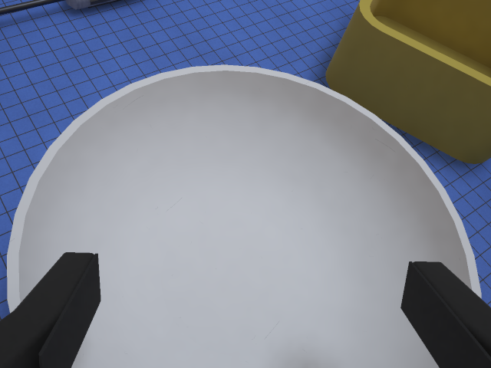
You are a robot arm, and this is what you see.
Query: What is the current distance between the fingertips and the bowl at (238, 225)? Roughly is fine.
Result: approximately 7 centimetres
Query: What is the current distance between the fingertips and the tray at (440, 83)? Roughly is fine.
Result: approximately 14 centimetres
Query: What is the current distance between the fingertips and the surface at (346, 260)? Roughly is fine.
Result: approximately 8 centimetres
